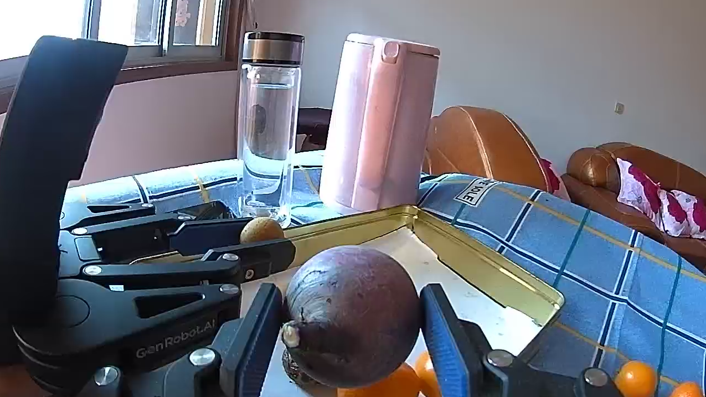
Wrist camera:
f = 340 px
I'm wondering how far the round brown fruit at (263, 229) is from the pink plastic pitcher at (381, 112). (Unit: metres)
0.19 metres
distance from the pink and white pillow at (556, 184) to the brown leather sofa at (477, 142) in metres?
0.82 metres
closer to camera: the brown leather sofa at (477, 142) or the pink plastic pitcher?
the pink plastic pitcher
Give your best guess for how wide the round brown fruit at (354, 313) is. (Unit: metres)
0.04 metres
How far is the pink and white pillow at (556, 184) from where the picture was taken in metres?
1.70 metres
